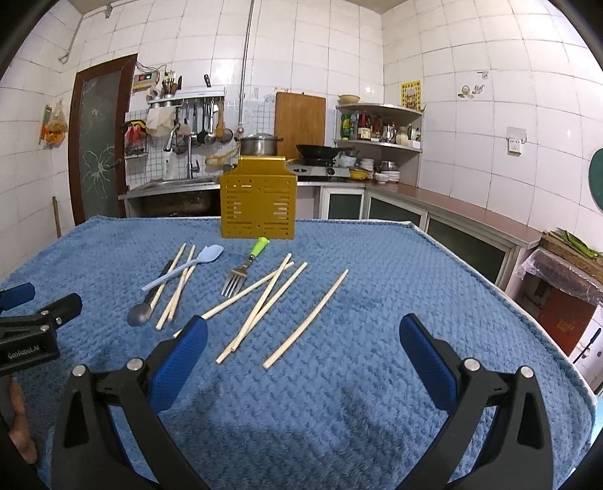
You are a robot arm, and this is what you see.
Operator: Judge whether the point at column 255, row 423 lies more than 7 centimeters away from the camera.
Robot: yep
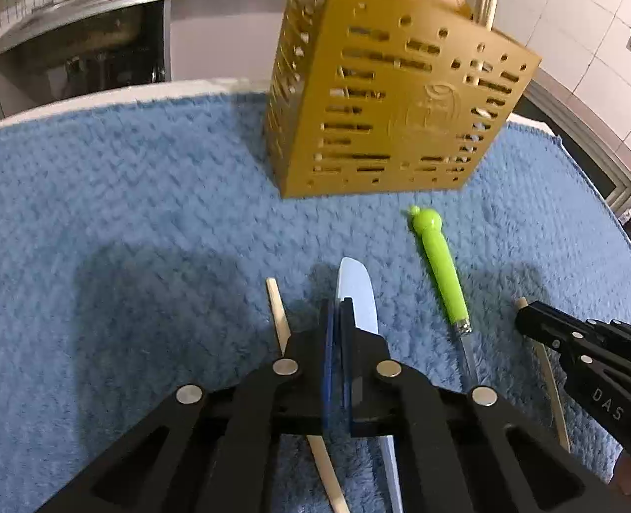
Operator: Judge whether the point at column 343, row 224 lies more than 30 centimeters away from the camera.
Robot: nope
